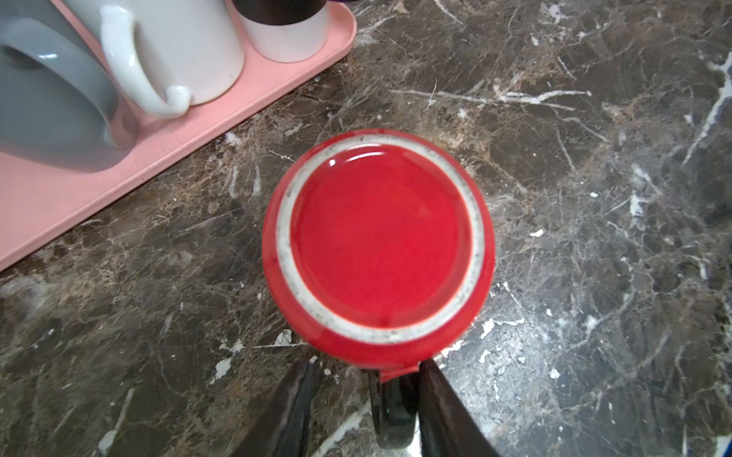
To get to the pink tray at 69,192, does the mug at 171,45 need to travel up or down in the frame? Down
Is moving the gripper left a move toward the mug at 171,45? Yes
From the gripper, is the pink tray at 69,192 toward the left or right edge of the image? Left
